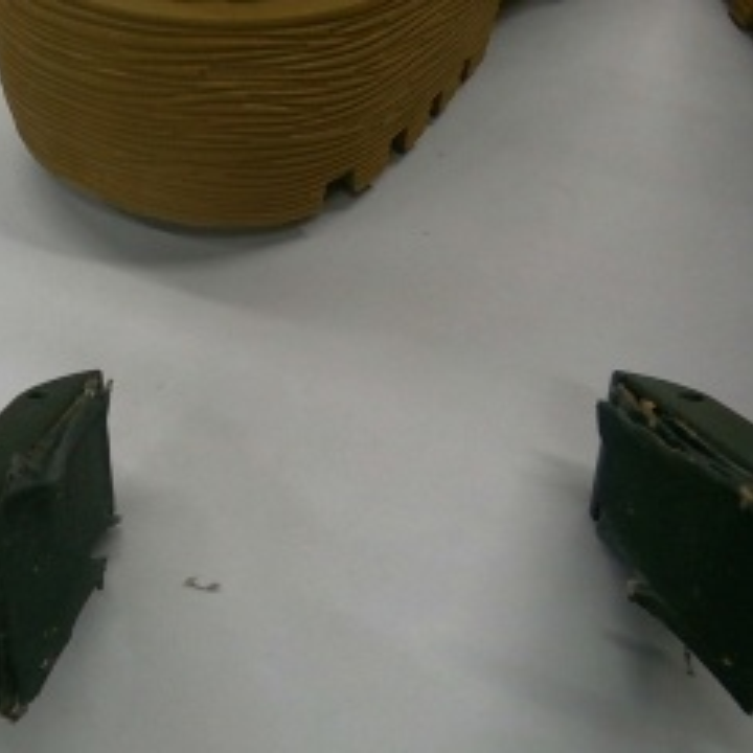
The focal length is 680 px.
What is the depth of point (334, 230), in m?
0.14
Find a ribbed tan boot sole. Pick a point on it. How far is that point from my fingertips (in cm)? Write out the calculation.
Where the fingertips would meet: pixel (347, 415), depth ≈ 11.2 cm
Ribbed tan boot sole: pixel (205, 108), depth ≈ 11.4 cm
Ahead = object depth − fingertip depth = 11.4 − 11.2 = 0.2 cm
Right of the fingertips ≈ -2.4 cm
Down from the fingertips ≈ -5.1 cm
Total distance = √(ahead² + right² + down²) = √(0.2² + (-2.4)² + (-5.1)²) = 5.6 cm
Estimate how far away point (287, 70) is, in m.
0.11
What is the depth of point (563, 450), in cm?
11.2
